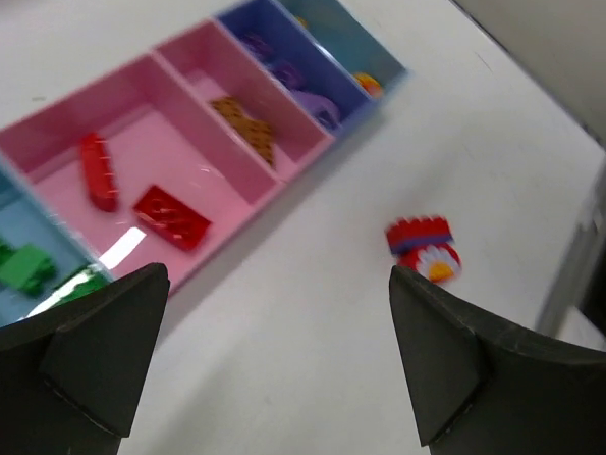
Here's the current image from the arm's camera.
### Give an estimate of the distance between the spot at (138, 304) and the spot at (24, 261).
A: 122 mm
B: 224 mm
B: 224 mm

### How far does the spot at (230, 444) lie from the point of view of this shot?
A: 232 mm
B: 325 mm
C: 165 mm
B: 325 mm

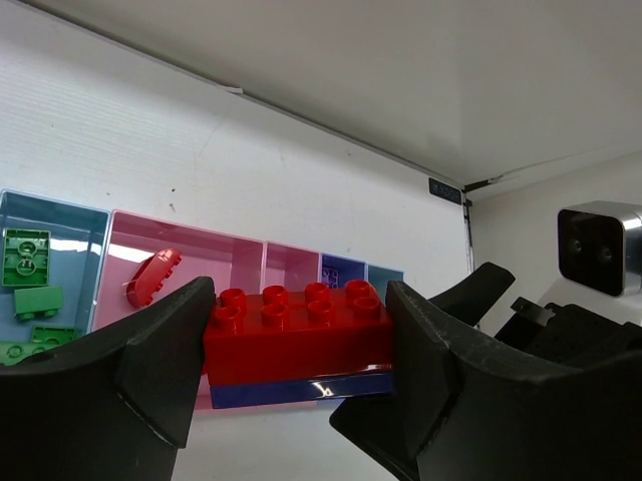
### Give an estimate of the distance between the spot at (39, 73) and the spot at (353, 329).
A: 1724 mm
B: 206 mm
C: 849 mm
D: 419 mm
D: 419 mm

### How far does the spot at (122, 137) lie from the point of view of this shot?
A: 876 mm
B: 415 mm
B: 415 mm

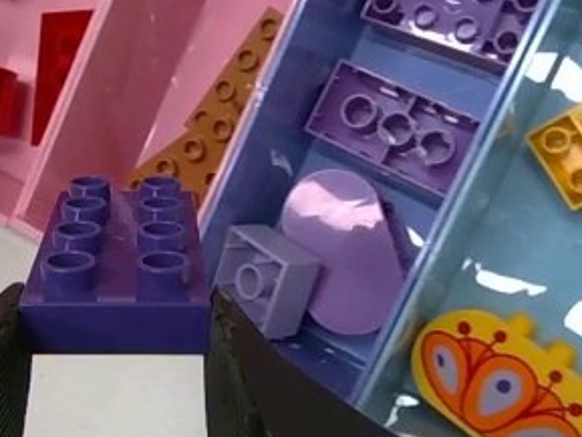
### Give an estimate of the distance between the spot at (228, 311) and the spot at (166, 333). A rough figure will do.
11 mm

### How far does the spot at (5, 146) lie from the point of view of this shot?
A: 387 mm
B: 587 mm
C: 255 mm
A: 387 mm

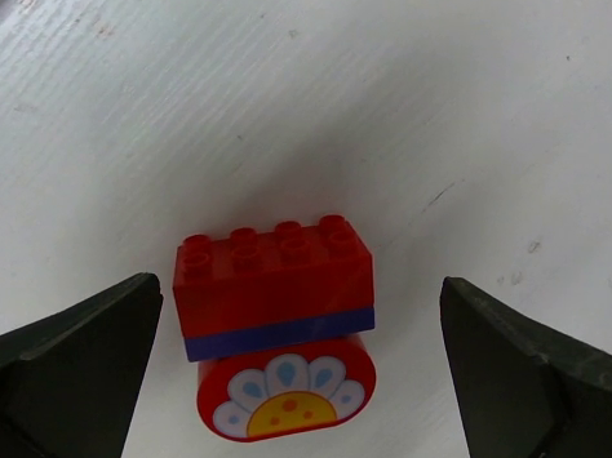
### Give an estimate of the distance between the spot at (102, 186) and the spot at (338, 133).
A: 144 mm
B: 47 mm
C: 82 mm
D: 27 mm
C: 82 mm

### How far does the spot at (338, 133) lie from the point of view of this shot?
A: 287 mm
B: 179 mm
B: 179 mm

